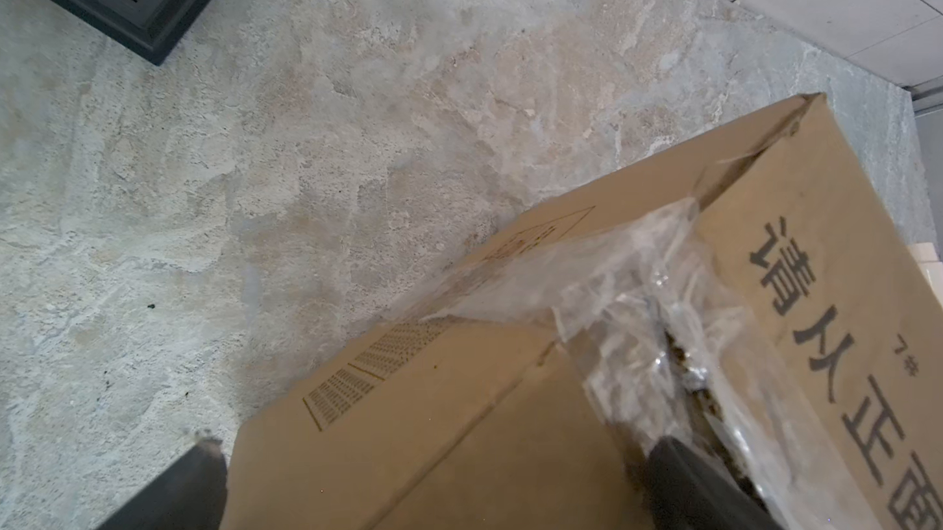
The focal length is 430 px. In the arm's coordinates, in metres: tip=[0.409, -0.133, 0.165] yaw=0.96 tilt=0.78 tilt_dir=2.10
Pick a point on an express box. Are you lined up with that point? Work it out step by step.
Express box: pixel (878, 337)
Where the gripper would land if it went straight down: (431, 463)
Gap right in the picture ~ 0.128 m
Gap up in the picture ~ 0.023 m
Picture right, in the arm's axes = (cos(yaw), sin(yaw)) = (cos(0.96), sin(0.96)) = (0.574, 0.819)
Picture up, in the arm's axes = (-sin(yaw), cos(yaw)) = (-0.819, 0.574)
Move = gap right * picture right + gap up * picture up = 0.128 * (0.574, 0.819) + 0.023 * (-0.819, 0.574) = (0.055, 0.118) m
New position = tip + move = (0.409, -0.133) + (0.055, 0.118) = (0.464, -0.015) m
Distance to move = sqrt(0.055**2 + 0.118**2) = 0.130 m
Lined up (within 0.02 m)? 0.130 >= 0.02, so no
